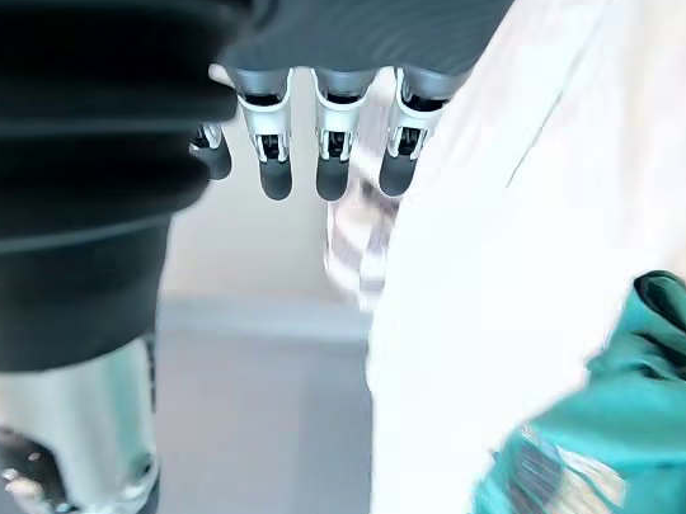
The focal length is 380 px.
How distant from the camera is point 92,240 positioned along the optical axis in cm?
4.9

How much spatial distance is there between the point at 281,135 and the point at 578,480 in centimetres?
24.4

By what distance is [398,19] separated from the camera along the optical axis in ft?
0.221

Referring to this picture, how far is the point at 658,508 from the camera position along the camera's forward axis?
18.1cm

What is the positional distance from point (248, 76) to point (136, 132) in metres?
0.071

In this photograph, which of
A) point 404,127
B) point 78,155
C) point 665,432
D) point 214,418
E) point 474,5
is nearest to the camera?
point 78,155

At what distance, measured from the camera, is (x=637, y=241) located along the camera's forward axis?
239mm

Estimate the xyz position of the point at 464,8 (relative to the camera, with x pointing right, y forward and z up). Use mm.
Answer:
(20, 68, 41)

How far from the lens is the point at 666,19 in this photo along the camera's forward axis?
23.2 cm

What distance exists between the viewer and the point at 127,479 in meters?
0.062

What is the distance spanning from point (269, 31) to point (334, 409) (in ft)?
3.280

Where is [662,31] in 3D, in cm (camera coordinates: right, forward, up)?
(17.7, 23.4, 12.5)

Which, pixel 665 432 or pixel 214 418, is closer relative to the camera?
pixel 665 432

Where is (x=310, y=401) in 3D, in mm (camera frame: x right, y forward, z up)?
(-85, 973, -379)

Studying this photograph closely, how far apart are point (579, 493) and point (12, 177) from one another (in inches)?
11.16

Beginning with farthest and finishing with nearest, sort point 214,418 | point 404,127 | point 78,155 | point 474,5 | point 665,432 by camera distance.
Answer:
point 214,418, point 665,432, point 404,127, point 474,5, point 78,155

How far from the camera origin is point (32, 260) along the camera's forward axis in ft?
0.151

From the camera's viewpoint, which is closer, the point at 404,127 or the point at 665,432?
the point at 404,127

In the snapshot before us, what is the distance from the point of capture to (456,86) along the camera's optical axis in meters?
0.111

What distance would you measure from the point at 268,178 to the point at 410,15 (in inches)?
4.68

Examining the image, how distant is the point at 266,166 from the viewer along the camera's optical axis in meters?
0.170

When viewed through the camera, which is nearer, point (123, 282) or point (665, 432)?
point (123, 282)

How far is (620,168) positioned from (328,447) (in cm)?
87.3
